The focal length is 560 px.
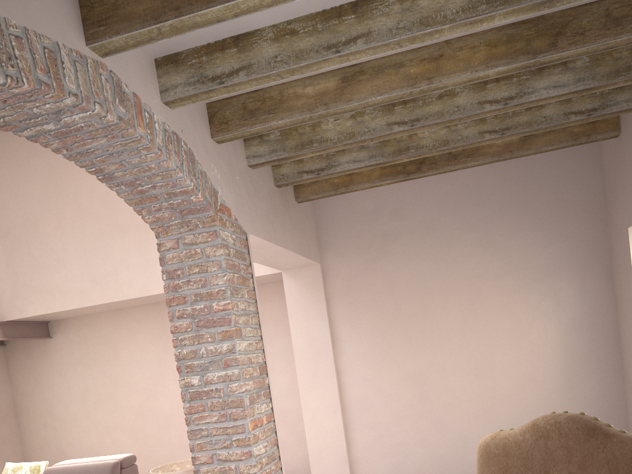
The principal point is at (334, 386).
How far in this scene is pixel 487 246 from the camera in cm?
500

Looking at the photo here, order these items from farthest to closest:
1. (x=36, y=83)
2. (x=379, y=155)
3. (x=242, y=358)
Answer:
(x=379, y=155) > (x=242, y=358) > (x=36, y=83)

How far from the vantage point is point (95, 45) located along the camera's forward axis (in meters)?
2.10

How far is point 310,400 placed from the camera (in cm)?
544

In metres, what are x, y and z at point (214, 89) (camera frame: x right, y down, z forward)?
(-0.55, -1.37, 2.58)

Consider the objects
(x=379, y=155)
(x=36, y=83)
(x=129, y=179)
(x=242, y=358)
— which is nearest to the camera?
(x=36, y=83)

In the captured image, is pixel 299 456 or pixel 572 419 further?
pixel 299 456

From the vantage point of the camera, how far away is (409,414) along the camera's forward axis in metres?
5.32

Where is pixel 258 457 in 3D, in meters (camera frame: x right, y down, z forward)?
(-0.45, 0.42, 3.28)

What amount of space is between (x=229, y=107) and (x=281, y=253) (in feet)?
4.66

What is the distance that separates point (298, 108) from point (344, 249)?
2307 millimetres

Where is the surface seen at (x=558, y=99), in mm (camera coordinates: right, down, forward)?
(1311, -1683, 3284)

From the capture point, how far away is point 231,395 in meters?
3.20

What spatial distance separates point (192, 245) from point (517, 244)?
9.97 feet

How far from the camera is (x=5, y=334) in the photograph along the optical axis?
245 inches

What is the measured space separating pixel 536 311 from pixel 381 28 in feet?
10.4

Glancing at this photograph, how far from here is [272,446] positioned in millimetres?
3509

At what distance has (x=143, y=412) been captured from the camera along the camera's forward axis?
672cm

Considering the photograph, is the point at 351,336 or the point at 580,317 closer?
the point at 580,317

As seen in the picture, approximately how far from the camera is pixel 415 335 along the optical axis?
5226 millimetres

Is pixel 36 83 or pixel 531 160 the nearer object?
pixel 36 83

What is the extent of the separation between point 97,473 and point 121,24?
397 cm

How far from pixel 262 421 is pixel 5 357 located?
5281 mm
